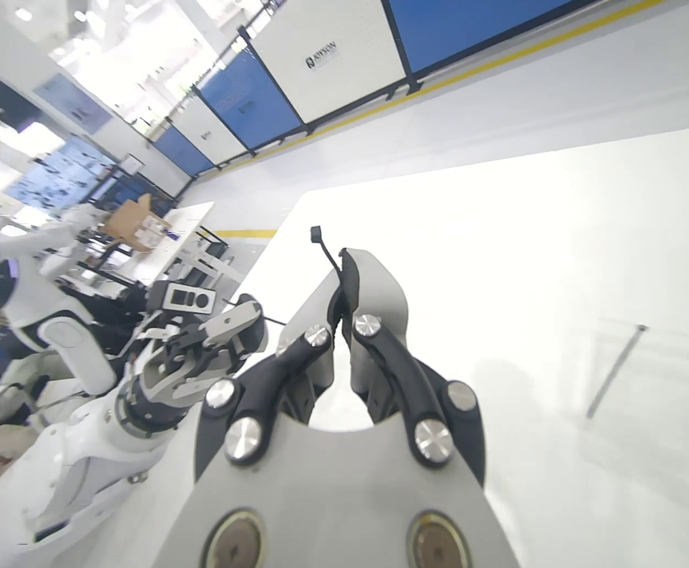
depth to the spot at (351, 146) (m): 2.1
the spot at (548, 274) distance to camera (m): 0.3
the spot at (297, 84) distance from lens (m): 2.3
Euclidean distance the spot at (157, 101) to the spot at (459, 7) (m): 4.3
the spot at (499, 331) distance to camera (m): 0.3
